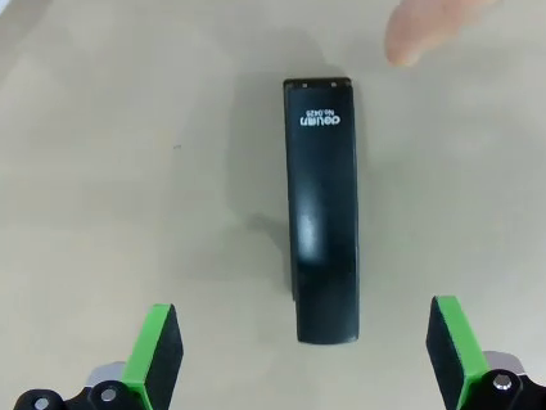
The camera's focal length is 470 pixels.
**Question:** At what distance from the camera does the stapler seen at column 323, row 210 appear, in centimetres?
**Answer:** 19.3 centimeters

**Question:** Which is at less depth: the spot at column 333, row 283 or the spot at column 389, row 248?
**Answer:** The spot at column 333, row 283

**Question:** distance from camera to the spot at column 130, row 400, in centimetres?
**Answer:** 9.5 centimeters

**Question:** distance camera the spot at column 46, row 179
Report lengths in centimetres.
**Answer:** 24.4 centimeters

